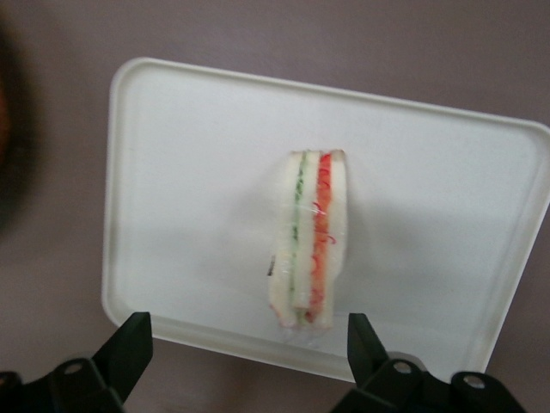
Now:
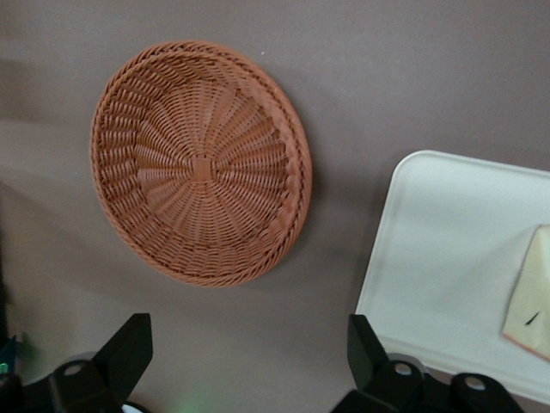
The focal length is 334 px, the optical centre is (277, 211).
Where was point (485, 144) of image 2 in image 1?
[217, 49]
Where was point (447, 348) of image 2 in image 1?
[221, 322]
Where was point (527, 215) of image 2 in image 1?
[277, 140]
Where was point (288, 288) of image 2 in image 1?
[27, 261]
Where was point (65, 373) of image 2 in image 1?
on the gripper
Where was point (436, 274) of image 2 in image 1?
[192, 225]
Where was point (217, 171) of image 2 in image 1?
out of view
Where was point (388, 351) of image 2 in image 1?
[156, 334]
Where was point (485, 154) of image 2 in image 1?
[219, 63]
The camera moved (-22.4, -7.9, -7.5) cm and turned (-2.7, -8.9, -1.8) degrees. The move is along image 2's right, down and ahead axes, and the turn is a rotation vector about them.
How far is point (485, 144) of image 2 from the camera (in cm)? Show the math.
Same point in image 1: (217, 49)
Lens distortion: small
Without the rotation = (217, 49) rotated by (2.7, 8.9, 1.8) degrees = (274, 31)
Disparity in x = 274 - 485 = -211 px
Pixels from centre = 274 - 277 = -3 px
Depth = (focal length × move right - pixels from centre × move ahead) / disparity = (334 × (-22.4) - (-3) × (-7.5)) / (-211) = (-7481.6 - 22.5) / (-211) = -7504.1 / (-211) = 35.6 cm
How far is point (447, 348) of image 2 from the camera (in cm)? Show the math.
Same point in image 1: (221, 322)
Lens distortion: small
Without the rotation = (221, 322) rotated by (2.7, 8.9, 1.8) degrees = (271, 302)
Disparity in x = 271 - 447 = -176 px
Pixels from centre = 271 - 277 = -6 px
Depth = (focal length × move right - pixels from centre × move ahead) / disparity = (334 × (-22.4) - (-6) × (-7.5)) / (-176) = (-7481.6 - 45) / (-176) = -7526.6 / (-176) = 42.8 cm
